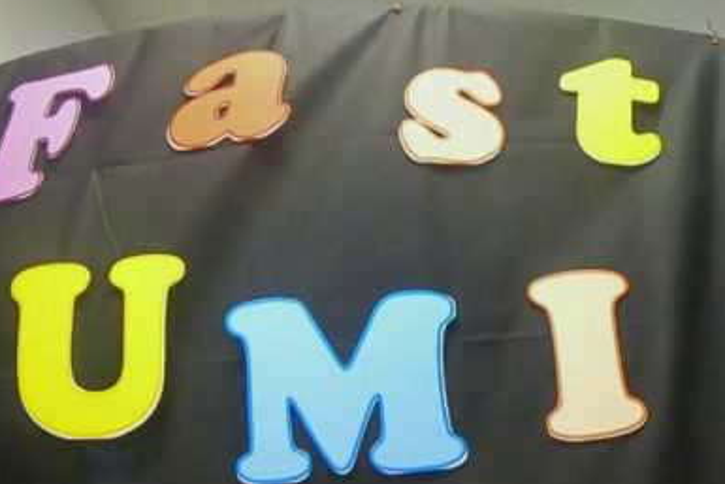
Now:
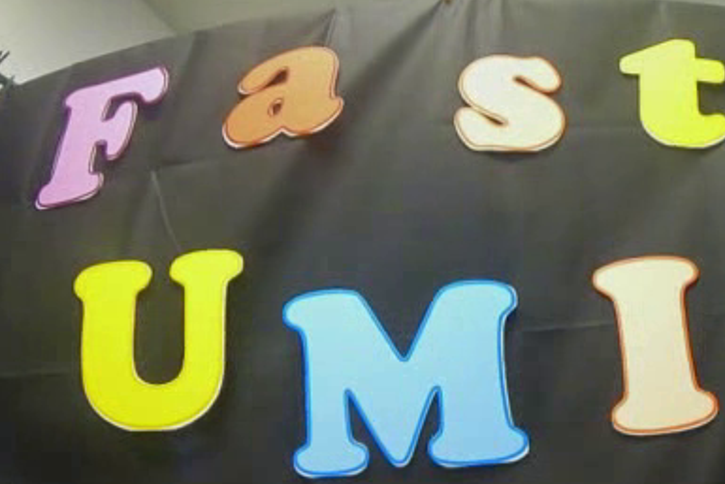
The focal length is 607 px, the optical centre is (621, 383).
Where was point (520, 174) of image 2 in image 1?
[460, 186]
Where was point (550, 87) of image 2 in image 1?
[492, 101]
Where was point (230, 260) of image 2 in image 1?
[171, 266]
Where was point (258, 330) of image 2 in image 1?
[199, 337]
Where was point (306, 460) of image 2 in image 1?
[248, 468]
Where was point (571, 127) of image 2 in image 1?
[510, 141]
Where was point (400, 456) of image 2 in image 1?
[342, 464]
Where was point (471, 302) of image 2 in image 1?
[411, 312]
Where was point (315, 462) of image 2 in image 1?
[257, 470]
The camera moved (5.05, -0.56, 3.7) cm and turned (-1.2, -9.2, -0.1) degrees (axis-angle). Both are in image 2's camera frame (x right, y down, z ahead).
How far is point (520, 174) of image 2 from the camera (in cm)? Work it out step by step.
In image 1: (460, 186)
Lens distortion: too large to triangulate
Depth ≈ 96.2 cm
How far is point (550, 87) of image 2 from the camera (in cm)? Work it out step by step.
In image 1: (492, 101)
Lens distortion: too large to triangulate
Depth ≈ 98.7 cm
